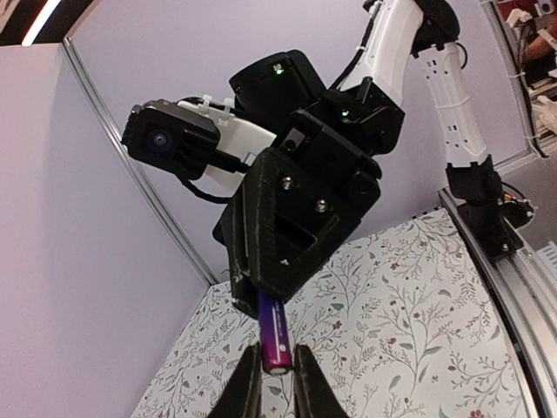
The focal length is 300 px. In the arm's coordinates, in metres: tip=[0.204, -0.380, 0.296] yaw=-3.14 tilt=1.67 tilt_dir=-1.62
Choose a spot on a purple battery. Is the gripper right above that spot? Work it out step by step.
Purple battery: pixel (273, 333)
Spot straight below the gripper: (277, 355)
Offset right in the image ≈ 0.004 m
Offset up in the image ≈ 0.002 m
Image right, in the arm's axes = (cos(yaw), sin(yaw)) = (cos(-3.14), sin(-3.14)) = (-1.000, -0.002)
Image up, in the arm's axes = (-sin(yaw), cos(yaw)) = (0.002, -1.000)
Move = offset right * image right + offset up * image up = 0.004 * (-1.000, -0.002) + 0.002 * (0.002, -1.000) = (-0.004, -0.002) m
Goal = tip + move = (0.204, -0.380) + (-0.004, -0.002) = (0.200, -0.382) m
Distance to move = sqrt((-0.004)^2 + (-0.002)^2) = 0.004 m
Lined up (within 0.02 m)? 0.004 < 0.02, so yes
